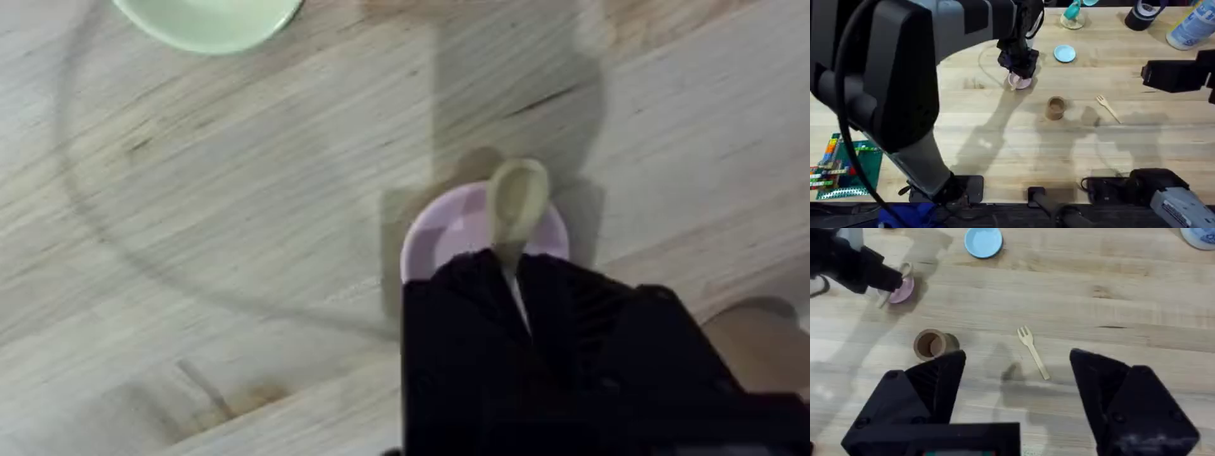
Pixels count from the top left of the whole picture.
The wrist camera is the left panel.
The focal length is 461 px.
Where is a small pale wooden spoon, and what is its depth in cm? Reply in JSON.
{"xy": [517, 203], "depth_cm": 20.0}
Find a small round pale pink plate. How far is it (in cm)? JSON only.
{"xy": [443, 235], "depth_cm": 21.7}
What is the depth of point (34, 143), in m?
0.194
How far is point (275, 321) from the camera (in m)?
0.234
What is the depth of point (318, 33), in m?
0.186
